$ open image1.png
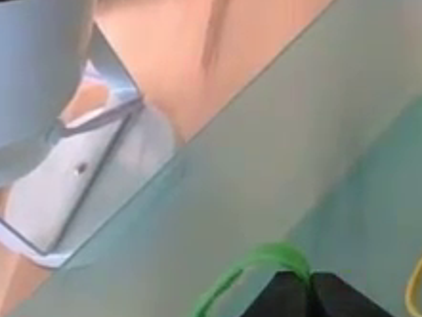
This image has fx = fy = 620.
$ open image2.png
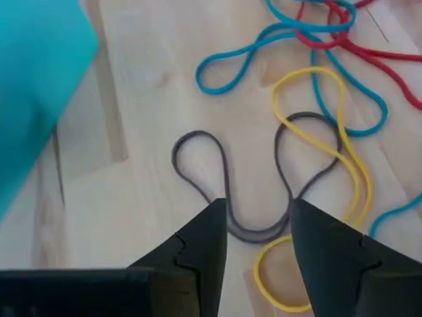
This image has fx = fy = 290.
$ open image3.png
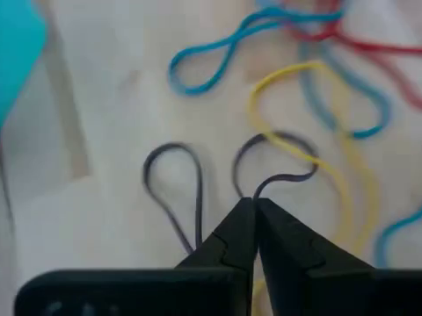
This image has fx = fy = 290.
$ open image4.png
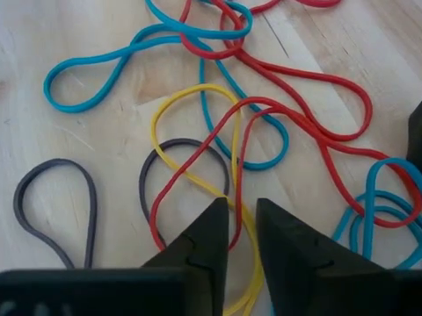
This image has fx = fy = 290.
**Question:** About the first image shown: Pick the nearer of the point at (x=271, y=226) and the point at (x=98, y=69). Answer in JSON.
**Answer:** {"answer": "point at (x=271, y=226)"}

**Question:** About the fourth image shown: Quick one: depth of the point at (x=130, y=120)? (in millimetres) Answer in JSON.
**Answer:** {"answer_mm": 125}

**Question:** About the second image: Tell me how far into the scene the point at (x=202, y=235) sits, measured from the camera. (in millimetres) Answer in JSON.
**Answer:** {"answer_mm": 74}

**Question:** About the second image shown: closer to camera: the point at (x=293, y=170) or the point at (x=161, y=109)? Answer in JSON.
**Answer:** {"answer": "point at (x=293, y=170)"}

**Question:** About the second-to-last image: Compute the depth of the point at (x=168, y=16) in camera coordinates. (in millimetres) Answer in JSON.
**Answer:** {"answer_mm": 166}

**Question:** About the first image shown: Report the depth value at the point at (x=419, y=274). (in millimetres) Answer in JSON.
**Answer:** {"answer_mm": 220}

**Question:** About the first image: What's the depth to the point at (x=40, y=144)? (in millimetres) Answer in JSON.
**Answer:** {"answer_mm": 281}

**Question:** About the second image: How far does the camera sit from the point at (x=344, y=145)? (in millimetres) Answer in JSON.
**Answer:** {"answer_mm": 142}

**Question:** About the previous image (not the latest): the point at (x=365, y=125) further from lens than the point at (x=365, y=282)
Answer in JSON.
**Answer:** {"answer": true}

